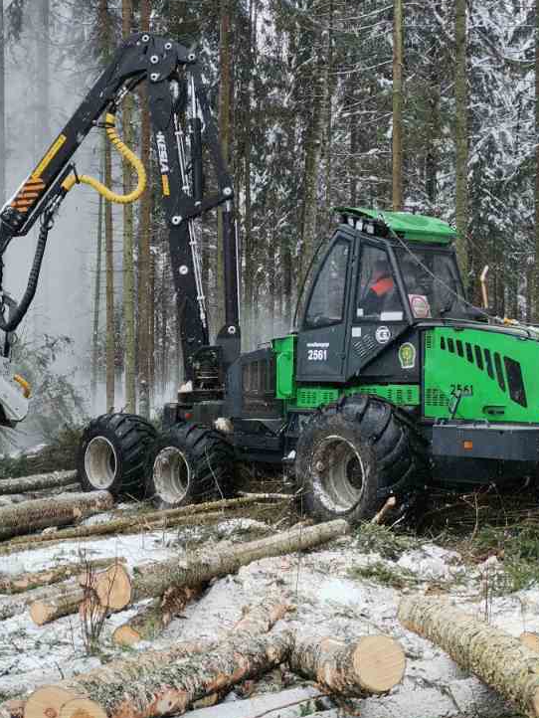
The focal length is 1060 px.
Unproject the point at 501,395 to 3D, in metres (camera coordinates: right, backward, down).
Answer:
(1.76, -8.16, 0.28)

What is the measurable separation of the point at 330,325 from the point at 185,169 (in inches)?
102

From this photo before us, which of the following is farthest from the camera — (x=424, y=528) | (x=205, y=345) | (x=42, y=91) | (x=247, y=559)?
(x=42, y=91)

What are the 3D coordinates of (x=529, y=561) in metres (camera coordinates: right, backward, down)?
(1.86, -7.64, 1.46)

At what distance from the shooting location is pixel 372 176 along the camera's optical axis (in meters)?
20.9

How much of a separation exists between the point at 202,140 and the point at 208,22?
30.6 feet

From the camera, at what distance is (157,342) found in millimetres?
30527

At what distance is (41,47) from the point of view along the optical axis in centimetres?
2893

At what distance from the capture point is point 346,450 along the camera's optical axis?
876cm

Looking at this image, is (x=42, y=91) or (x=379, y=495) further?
(x=42, y=91)

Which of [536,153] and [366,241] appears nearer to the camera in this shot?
[366,241]

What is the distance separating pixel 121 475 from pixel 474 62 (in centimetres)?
1369

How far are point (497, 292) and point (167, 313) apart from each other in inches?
334

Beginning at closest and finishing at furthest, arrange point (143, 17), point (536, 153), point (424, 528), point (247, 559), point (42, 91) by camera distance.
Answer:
point (247, 559), point (424, 528), point (143, 17), point (536, 153), point (42, 91)

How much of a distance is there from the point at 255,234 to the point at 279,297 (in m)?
4.49

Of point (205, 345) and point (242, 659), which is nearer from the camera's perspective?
point (242, 659)

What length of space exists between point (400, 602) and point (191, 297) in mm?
5999

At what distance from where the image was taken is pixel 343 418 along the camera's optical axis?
8.50 m

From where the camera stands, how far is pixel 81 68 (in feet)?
92.1

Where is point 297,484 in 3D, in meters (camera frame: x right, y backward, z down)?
(0.23, -8.93, 1.07)

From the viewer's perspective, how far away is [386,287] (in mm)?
8918

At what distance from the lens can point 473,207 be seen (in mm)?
23668

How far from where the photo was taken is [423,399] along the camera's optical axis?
863 cm
